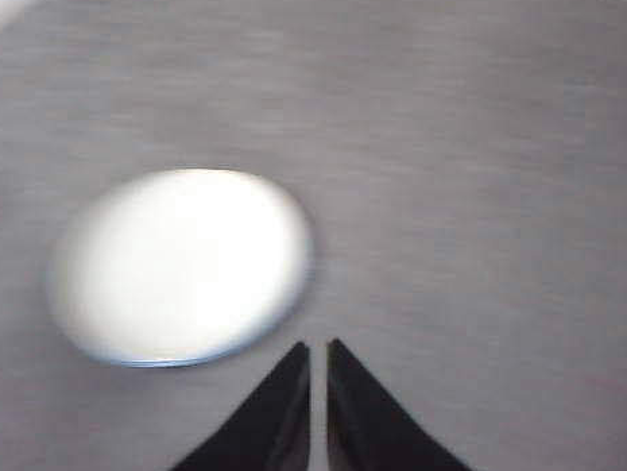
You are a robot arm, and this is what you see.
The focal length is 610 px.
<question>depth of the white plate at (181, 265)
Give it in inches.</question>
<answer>22.3 in</answer>
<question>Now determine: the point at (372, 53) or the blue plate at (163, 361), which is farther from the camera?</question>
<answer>The point at (372, 53)</answer>
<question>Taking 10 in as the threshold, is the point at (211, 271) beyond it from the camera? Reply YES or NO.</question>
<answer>YES</answer>
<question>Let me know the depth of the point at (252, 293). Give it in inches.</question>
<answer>21.5 in</answer>
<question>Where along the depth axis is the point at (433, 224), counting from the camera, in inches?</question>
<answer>22.8 in</answer>
